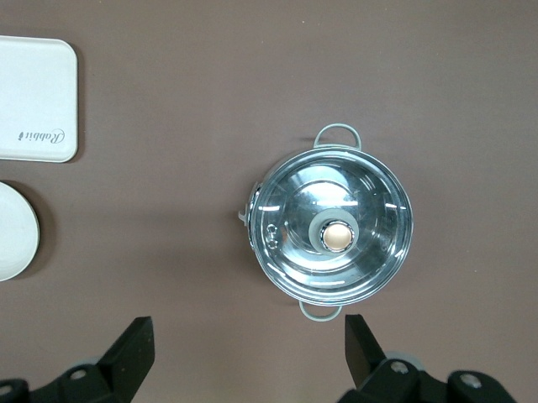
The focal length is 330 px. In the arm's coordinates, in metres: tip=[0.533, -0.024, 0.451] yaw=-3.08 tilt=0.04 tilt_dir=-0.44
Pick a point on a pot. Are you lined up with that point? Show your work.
Pot: pixel (334, 238)
Spot straight below the gripper: (270, 220)
Gap right in the picture ≈ 0.086 m
Gap up in the picture ≈ -0.012 m
Picture right, in the arm's axes = (cos(yaw), sin(yaw)) = (cos(-3.08), sin(-3.08)) = (-0.998, -0.062)
Picture up, in the arm's axes = (-sin(yaw), cos(yaw)) = (0.062, -0.998)
Move = gap right · picture right + gap up · picture up = 0.086 · (-0.998, -0.062) + (-0.012) · (0.062, -0.998) = (-0.087, 0.007) m
Target = tip + move = (0.533, -0.024) + (-0.087, 0.007) = (0.446, -0.017) m
Length of the move = √((-0.087)² + 0.007²) = 0.087 m
Lined up (within 0.02 m)? 0.087 ≥ 0.02, so no
